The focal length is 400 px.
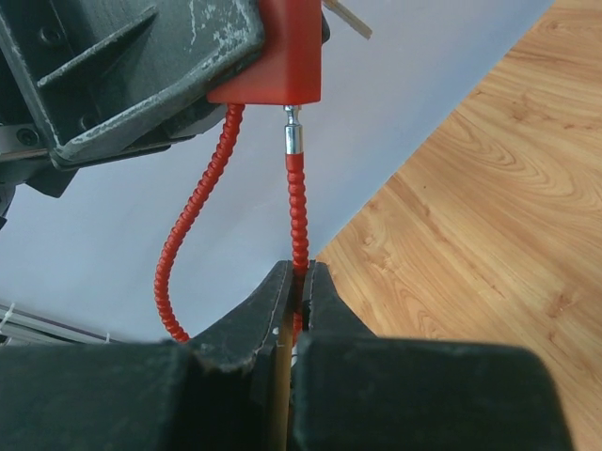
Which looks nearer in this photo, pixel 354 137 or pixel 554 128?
pixel 554 128

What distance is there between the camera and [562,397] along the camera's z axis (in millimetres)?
335

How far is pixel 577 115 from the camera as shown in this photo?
0.446 m

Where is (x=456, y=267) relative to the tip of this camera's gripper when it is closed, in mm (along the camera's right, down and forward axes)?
(186, 32, 322)

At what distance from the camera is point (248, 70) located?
0.349 feet

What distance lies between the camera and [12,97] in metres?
0.135

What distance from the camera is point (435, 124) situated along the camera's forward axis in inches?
25.93

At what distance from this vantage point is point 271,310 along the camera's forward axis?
0.096m

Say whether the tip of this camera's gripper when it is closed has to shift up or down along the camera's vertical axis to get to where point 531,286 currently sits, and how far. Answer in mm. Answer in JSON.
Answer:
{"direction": "down", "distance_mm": 44}

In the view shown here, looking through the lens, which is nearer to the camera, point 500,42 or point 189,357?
point 189,357

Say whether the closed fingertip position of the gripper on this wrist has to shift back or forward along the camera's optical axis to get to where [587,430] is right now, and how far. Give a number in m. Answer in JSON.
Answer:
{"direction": "forward", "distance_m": 0.164}

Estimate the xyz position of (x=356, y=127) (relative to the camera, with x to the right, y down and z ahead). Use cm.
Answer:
(8.9, -15.5, 63.3)

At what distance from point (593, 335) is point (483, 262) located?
0.130 meters

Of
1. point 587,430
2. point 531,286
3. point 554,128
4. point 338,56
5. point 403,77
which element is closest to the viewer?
point 587,430

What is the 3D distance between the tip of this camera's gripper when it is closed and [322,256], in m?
0.526

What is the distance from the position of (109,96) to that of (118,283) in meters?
0.620

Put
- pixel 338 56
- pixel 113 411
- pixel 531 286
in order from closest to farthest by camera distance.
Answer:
pixel 113 411, pixel 531 286, pixel 338 56

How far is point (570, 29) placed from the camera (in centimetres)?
50.8

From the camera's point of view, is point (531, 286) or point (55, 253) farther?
point (55, 253)

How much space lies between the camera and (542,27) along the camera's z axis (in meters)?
0.545

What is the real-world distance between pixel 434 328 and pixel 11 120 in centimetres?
43.4

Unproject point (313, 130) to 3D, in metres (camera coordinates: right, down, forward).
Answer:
(0.020, -0.146, 0.619)

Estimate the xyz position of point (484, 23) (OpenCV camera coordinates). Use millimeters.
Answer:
(275, -302, 588)

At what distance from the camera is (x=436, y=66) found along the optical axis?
0.609 metres

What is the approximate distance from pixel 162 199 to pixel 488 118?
486 mm

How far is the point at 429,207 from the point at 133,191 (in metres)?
0.428

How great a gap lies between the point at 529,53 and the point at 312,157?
33.8 centimetres
